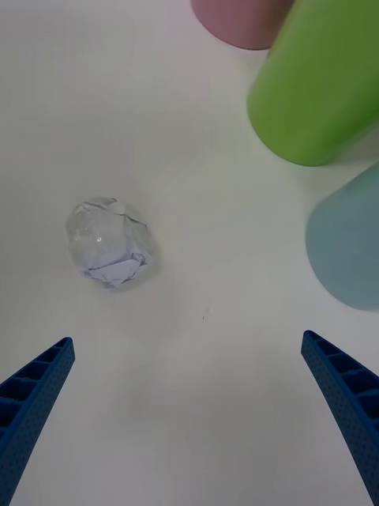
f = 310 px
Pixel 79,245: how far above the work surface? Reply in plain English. Its height is 5.9 centimetres.
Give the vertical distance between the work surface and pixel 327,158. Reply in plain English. Its height is 1.8 centimetres.
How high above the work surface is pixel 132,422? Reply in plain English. Its height is 0.0 centimetres.
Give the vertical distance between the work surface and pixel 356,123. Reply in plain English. Its height is 8.2 centimetres.
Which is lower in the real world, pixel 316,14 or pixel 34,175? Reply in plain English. It's pixel 34,175.
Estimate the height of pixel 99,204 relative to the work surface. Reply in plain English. It's 6.5 centimetres up.
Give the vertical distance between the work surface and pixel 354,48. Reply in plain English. Its height is 14.4 centimetres.
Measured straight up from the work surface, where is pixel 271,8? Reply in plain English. Its height is 5.3 centimetres.
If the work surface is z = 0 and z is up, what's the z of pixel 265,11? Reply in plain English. It's 4.9 centimetres up.
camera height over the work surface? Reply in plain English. It's 31.0 centimetres up.
